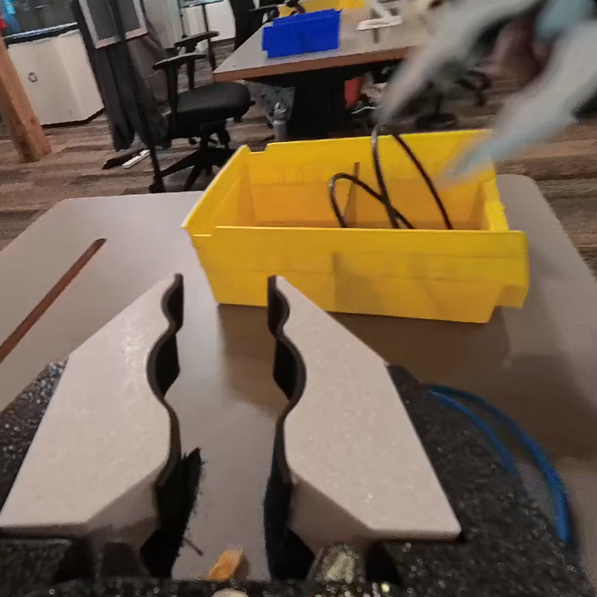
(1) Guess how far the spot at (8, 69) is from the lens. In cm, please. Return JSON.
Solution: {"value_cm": 288.6}
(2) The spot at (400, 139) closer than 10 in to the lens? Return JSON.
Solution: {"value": false}
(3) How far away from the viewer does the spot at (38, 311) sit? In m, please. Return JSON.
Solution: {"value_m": 0.472}
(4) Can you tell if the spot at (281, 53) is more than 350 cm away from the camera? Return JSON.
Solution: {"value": false}
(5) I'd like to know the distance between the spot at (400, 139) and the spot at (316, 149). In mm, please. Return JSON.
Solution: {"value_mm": 96}
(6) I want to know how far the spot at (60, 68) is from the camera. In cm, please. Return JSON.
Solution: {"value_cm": 367.1}
